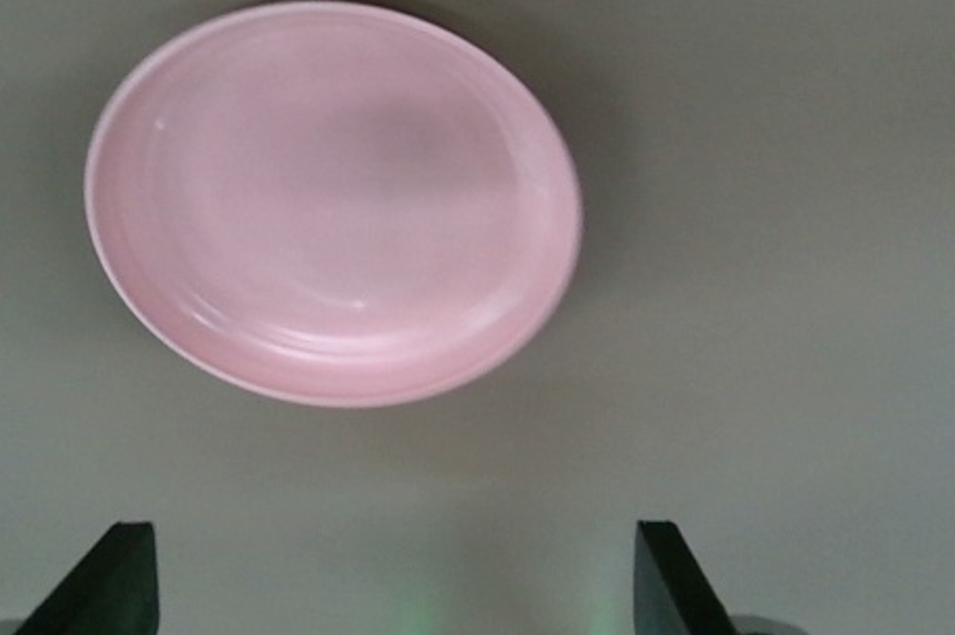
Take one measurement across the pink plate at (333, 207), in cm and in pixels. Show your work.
True size: about 19.4 cm
Edge pixels: (86, 203), (577, 203)
Size in pixels = 577 - 86 = 491 px
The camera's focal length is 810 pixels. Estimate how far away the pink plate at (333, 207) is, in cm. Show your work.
Distance from the camera = focal length * true size / size in pixels = 810 * 19.4 / 491 = 32.0 cm
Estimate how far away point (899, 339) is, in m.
0.41
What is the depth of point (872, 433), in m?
0.45
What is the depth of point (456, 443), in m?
0.45
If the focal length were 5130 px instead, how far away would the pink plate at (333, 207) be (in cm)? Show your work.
Distance from the camera = focal length * true size / size in pixels = 5130 * 19.4 / 491 = 202.7 cm
